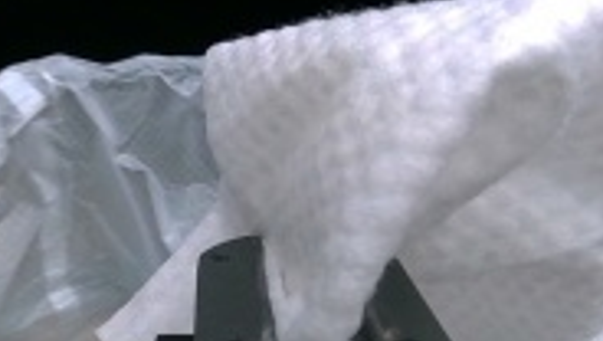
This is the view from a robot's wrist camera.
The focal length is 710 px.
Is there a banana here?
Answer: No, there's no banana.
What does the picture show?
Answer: A dark gripper holds a white, textured sheet that looks like a paper towel, beside a translucent plastic bag or liner against a black background.
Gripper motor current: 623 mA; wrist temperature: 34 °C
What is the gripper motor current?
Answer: The gripper motor current is 623 mA.
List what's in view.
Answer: White textured sheet, translucent plastic, dark gripper fingers
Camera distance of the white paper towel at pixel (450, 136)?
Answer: 0.084 m
